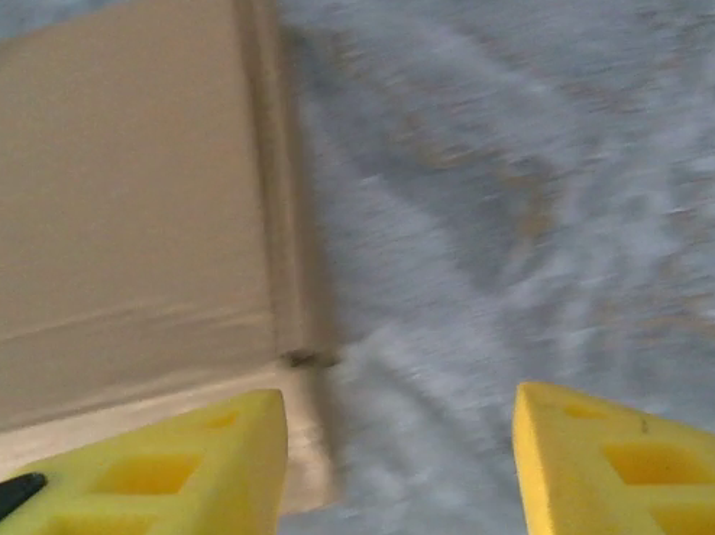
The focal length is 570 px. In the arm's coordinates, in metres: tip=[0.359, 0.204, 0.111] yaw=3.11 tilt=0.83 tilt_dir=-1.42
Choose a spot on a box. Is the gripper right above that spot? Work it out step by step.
Box: at (126, 265)
Going straight down, the gripper lands at: (455, 417)
Error right in the picture: about -0.091 m
Error up in the picture: about 0.043 m
Picture right, in the arm's axes = (cos(yaw), sin(yaw)) = (cos(3.11), sin(3.11)) = (-1.000, 0.032)
Picture up, in the arm's axes = (-sin(yaw), cos(yaw)) = (-0.032, -1.000)
Move = error right * picture right + error up * picture up = -0.091 * (-1.000, 0.032) + 0.043 * (-0.032, -1.000) = (0.090, -0.046) m
Goal = tip + move = (0.359, 0.204) + (0.090, -0.046) = (0.449, 0.158) m
Length of the move = sqrt(0.090^2 + (-0.046)^2) = 0.101 m
Lined up (within 0.02 m)? 0.101 >= 0.02, so no
